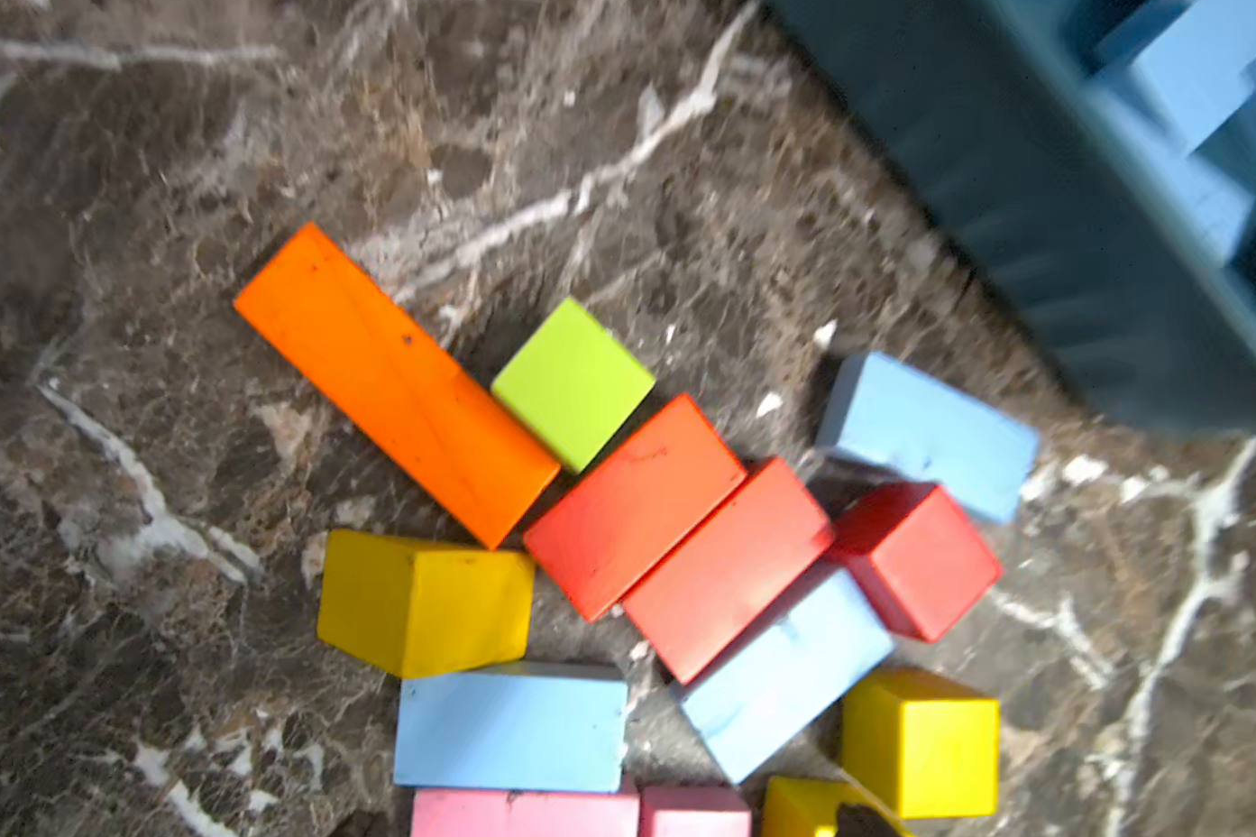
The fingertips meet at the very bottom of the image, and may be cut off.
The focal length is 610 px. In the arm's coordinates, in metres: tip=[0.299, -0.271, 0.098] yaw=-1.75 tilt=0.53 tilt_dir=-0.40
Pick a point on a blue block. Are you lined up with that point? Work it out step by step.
Blue block: at (509, 728)
Spot straight below the gripper: (568, 704)
Offset right in the image ≈ -0.015 m
Offset up in the image ≈ -0.005 m
Image right, in the arm's axes = (cos(yaw), sin(yaw)) = (cos(-1.75), sin(-1.75)) = (-0.178, -0.984)
Image up, in the arm's axes = (-sin(yaw), cos(yaw)) = (0.984, -0.178)
Move = offset right × image right + offset up × image up = -0.015 × (-0.178, -0.984) + (-0.005) × (0.984, -0.178) = (-0.002, 0.016) m
Target = tip + move = (0.299, -0.271) + (-0.002, 0.016) = (0.297, -0.255) m
Distance to move = √((-0.002)² + 0.016²) = 0.016 m
Lined up (within 0.02 m)? 0.016 < 0.02, so yes
